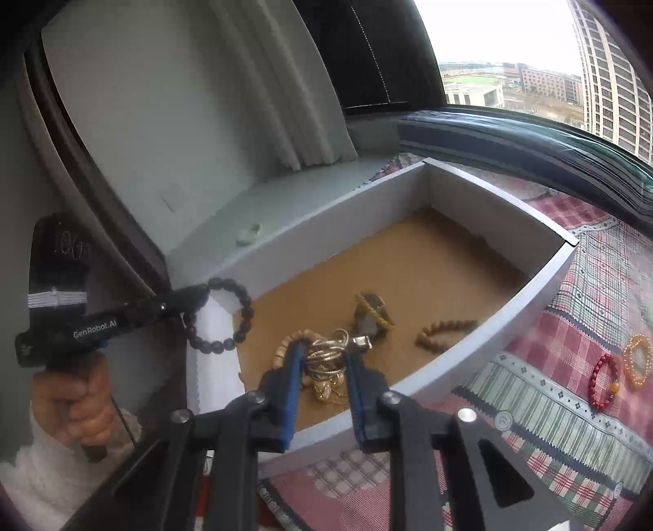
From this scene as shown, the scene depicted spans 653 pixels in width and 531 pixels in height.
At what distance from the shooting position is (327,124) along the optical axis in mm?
698

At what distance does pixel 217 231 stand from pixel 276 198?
0.727ft

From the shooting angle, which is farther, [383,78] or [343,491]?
[383,78]

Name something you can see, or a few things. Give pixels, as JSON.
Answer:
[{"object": "patchwork cloth", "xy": [550, 408]}, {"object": "red bead bracelet", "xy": [603, 382]}]

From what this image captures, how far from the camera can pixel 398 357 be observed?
29.1cm

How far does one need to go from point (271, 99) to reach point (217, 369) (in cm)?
82.2

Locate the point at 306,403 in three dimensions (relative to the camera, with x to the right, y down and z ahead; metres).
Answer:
(-0.020, 0.154, 0.292)

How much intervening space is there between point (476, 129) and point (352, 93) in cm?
54.5

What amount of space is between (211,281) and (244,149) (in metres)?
0.709

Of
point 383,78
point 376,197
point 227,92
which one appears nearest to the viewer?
point 376,197

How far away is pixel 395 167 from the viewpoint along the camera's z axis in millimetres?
583

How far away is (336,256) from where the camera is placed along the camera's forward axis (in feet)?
1.496

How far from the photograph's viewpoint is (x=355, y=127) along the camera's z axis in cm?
74.6

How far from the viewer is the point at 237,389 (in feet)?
1.038

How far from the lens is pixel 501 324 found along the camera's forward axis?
0.174m

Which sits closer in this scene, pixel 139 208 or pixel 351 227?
pixel 351 227

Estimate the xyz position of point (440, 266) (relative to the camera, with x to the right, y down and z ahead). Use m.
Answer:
(0.183, -0.024, 0.358)

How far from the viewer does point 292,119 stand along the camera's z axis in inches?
28.43
